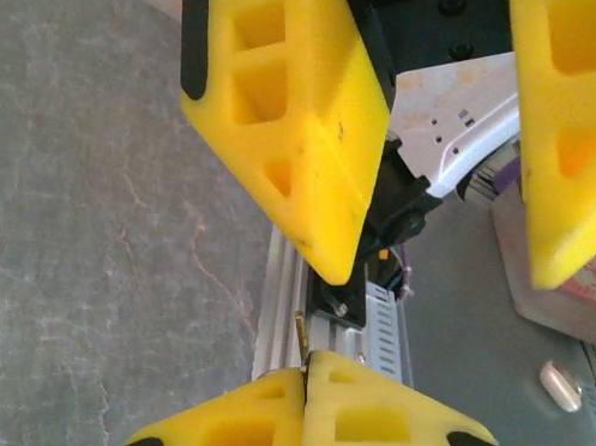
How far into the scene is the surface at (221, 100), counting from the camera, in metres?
~0.079 m

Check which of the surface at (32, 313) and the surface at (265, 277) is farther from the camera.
the surface at (265, 277)

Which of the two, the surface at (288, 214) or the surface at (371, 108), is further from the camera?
the surface at (371, 108)

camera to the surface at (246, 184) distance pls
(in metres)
~0.078 m

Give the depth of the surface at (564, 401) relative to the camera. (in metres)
~0.606 m

